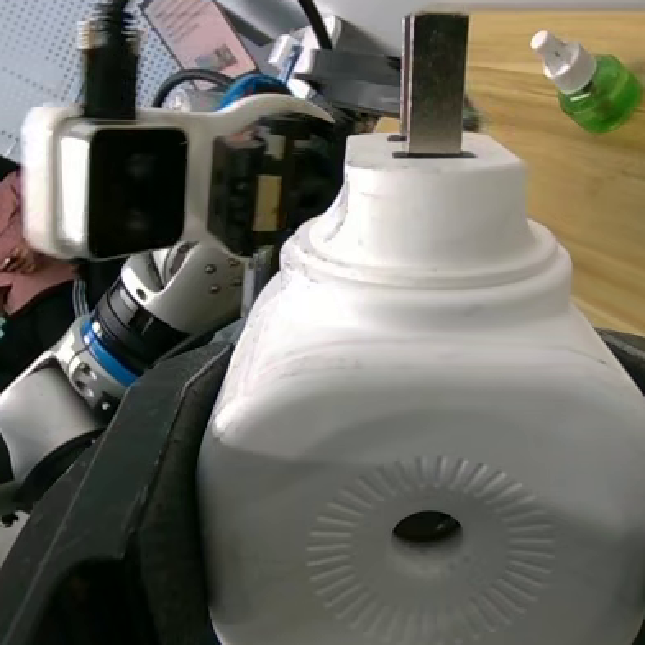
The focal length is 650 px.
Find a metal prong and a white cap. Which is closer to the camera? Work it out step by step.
Metal prong: at (435, 36), depth: about 7.5 cm
White cap: at (567, 61), depth: about 40.4 cm
Compare the depths: 7.5 < 40.4
Answer: metal prong
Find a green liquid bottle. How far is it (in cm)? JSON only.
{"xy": [599, 94], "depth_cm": 41.4}
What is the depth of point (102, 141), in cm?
18.5
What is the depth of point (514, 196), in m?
0.07
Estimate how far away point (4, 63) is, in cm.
113.9
